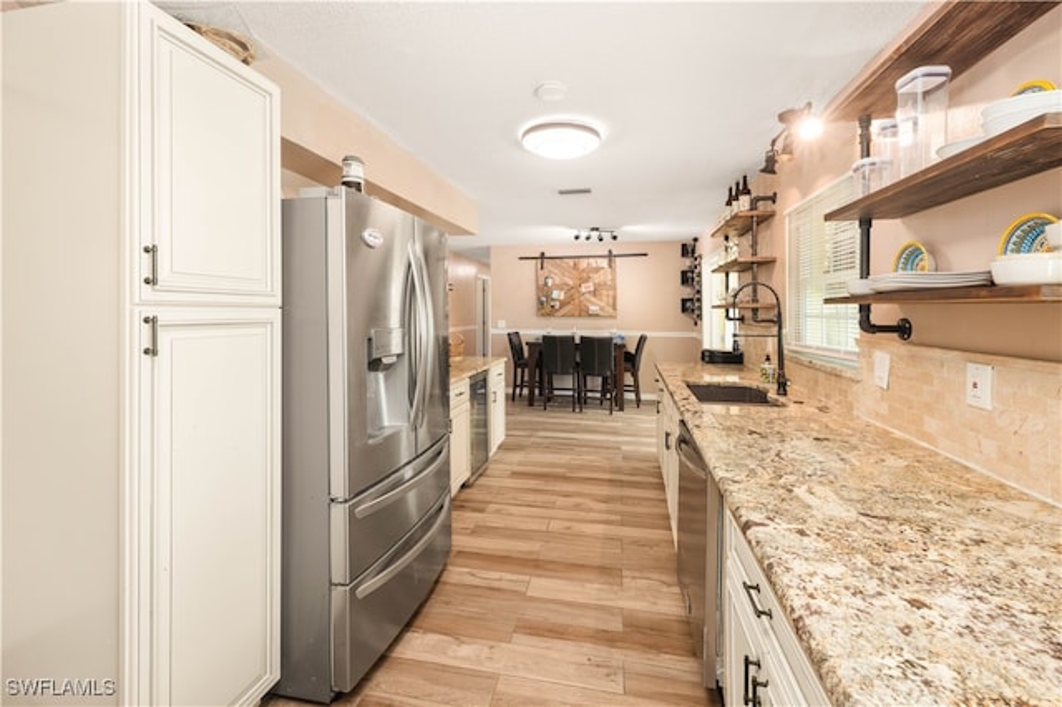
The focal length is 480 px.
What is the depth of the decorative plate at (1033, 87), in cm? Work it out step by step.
Edges: (1009, 95), (1057, 88)
True size ≈ 10.9 cm
Size in pixels = √((1057 - 1009)² + (95 - 88)²) = 49 px
Depth = focal length × true size / size in pixels = 480 × 10.9 / 49 = 106.8 cm
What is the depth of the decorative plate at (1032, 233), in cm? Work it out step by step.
Edges: (998, 252), (1058, 219)
True size ≈ 15.7 cm
Size in pixels = √((1058 - 998)² + (252 - 219)²) = 68 px
Depth = focal length × true size / size in pixels = 480 × 15.7 / 68 = 110.8 cm
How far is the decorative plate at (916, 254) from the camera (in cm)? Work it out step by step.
Edges: (892, 266), (934, 266)
True size ≈ 13.2 cm
Size in pixels = 934 - 892 = 42 px
Depth = focal length × true size / size in pixels = 480 × 13.2 / 42 = 150.9 cm
